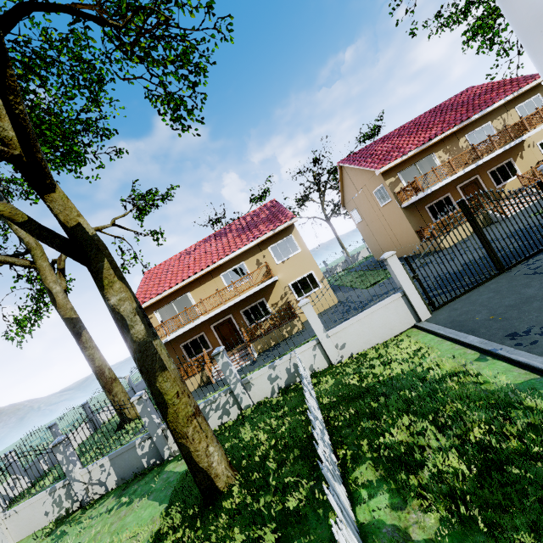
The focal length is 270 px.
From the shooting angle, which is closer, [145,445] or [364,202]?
[145,445]

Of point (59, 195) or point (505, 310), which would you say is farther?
point (505, 310)

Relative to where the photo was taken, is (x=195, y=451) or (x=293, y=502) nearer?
(x=293, y=502)

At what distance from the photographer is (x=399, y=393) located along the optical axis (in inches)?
247

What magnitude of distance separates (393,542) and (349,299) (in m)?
15.8

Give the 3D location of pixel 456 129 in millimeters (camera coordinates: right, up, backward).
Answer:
(12952, 9929, -18969)

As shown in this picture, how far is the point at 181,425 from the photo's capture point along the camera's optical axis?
18.8 ft

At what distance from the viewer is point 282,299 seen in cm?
1950

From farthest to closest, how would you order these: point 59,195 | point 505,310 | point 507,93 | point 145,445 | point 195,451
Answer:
point 507,93
point 145,445
point 505,310
point 59,195
point 195,451

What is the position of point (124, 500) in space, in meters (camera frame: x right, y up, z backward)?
(-4.21, -6.53, -7.76)

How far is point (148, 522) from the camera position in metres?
6.22

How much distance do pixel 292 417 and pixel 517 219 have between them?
16.5 metres

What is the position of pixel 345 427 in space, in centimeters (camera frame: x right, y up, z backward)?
(154, -324, -564)

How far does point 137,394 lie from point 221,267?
11.3 metres

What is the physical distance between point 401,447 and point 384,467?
0.45m

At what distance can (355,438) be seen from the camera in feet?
17.1

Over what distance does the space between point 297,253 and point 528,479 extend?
16.8 m

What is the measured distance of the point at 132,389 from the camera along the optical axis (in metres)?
28.3

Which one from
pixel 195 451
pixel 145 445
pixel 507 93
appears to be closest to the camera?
pixel 195 451

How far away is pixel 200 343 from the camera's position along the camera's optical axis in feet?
64.4

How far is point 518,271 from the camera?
343 inches

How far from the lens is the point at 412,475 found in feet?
12.7

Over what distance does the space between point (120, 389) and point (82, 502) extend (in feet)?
31.5
